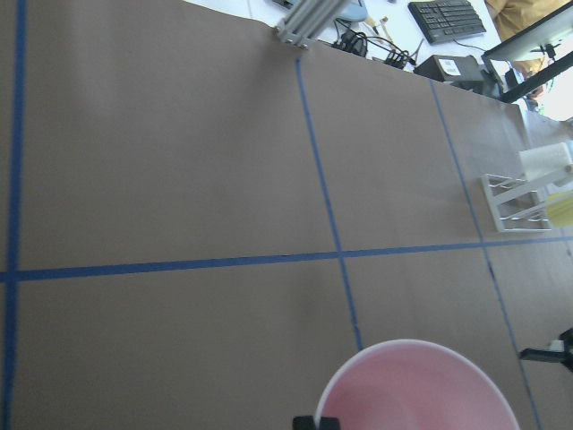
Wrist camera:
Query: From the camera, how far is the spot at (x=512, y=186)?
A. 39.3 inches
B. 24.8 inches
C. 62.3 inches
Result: A.
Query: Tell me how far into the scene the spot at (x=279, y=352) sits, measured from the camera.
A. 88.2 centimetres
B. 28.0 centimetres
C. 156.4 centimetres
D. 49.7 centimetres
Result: D.
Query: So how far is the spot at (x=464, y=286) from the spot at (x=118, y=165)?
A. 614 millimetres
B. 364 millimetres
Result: A.
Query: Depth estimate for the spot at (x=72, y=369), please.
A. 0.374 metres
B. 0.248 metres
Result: A.
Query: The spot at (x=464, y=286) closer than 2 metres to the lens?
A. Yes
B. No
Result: A.
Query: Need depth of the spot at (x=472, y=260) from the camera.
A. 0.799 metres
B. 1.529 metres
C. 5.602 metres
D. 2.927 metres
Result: A.
